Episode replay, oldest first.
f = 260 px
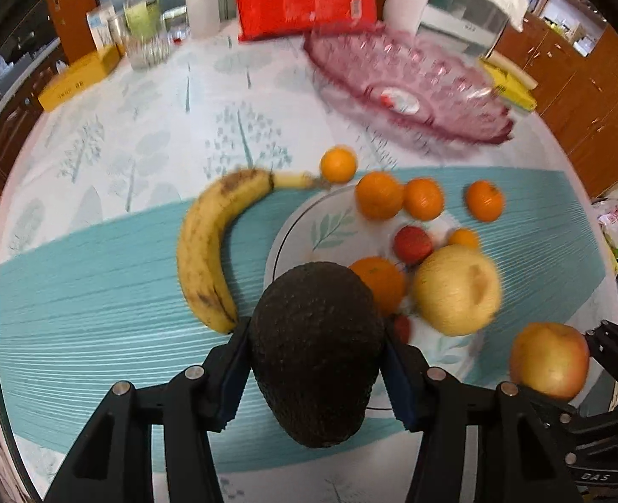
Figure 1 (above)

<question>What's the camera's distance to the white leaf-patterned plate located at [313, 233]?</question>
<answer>21.2 centimeters</answer>
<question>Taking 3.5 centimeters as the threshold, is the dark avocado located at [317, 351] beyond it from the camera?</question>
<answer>Yes</answer>
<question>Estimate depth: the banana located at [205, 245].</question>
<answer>17.0 centimeters</answer>
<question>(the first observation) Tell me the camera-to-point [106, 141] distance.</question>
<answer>23.5 centimeters</answer>
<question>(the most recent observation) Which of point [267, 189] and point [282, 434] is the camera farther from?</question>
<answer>Point [267, 189]</answer>
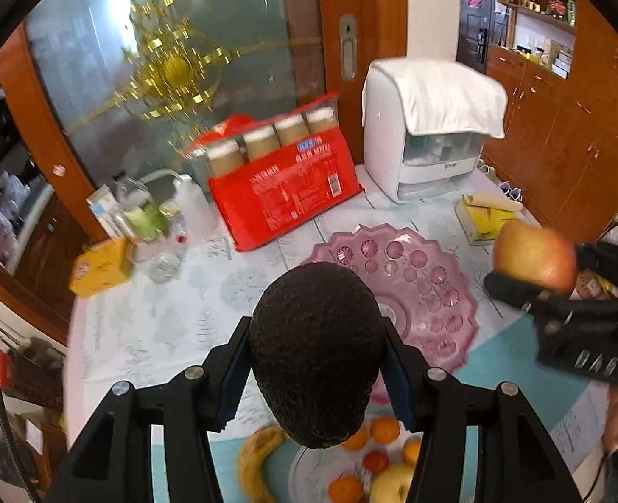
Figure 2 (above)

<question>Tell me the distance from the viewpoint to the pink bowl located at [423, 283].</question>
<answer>39.5 centimeters</answer>
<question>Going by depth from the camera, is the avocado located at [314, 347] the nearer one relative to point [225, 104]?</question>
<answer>Yes</answer>
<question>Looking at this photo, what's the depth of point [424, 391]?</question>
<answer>6.8 centimeters</answer>
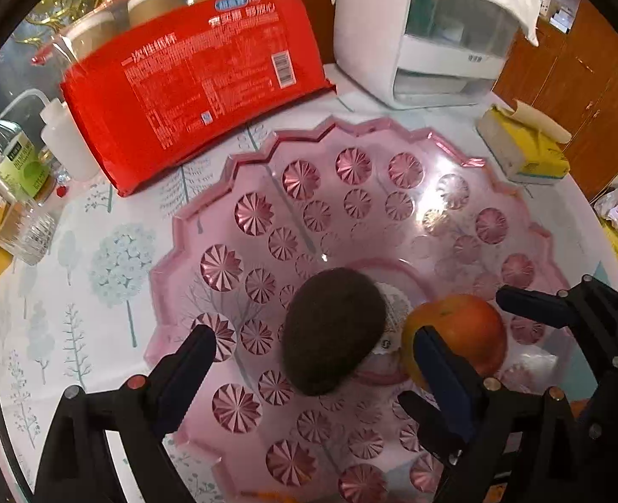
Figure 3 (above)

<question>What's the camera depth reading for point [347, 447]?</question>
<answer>11.9 centimeters</answer>
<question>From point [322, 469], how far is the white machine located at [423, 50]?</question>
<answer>36.9 centimeters</answer>
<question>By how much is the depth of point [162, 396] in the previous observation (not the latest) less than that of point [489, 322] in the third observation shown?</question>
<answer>4.8 centimeters</answer>
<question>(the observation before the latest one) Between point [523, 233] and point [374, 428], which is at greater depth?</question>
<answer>Point [374, 428]</answer>
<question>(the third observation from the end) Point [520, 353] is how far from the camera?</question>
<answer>11.4 centimeters</answer>
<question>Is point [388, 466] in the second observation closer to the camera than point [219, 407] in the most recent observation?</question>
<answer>No</answer>
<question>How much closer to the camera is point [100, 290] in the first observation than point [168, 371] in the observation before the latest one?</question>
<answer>18.5 centimeters</answer>
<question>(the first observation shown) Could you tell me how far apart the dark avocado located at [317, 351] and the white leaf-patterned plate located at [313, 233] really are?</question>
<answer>13.9 centimeters</answer>
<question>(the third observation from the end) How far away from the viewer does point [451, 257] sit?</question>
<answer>15.6 centimeters</answer>
